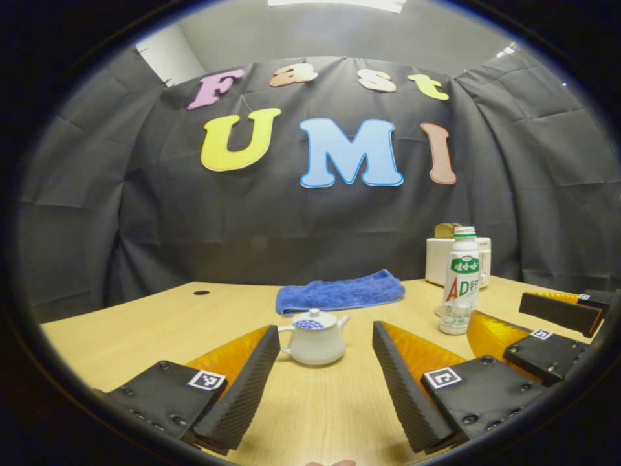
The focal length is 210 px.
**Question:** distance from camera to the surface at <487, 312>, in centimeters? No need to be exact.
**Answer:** 29 cm from the camera.

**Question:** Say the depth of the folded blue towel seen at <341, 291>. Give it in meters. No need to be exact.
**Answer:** Looks like 0.53 m.

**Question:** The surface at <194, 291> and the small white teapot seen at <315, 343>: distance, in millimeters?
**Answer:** Around 582 mm.

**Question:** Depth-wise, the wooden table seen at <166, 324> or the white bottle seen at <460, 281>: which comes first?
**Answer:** The white bottle, by the look of it.

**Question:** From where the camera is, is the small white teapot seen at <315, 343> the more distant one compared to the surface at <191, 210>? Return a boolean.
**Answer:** False

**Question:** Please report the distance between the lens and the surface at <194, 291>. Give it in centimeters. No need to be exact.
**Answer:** I'd estimate 63 cm.

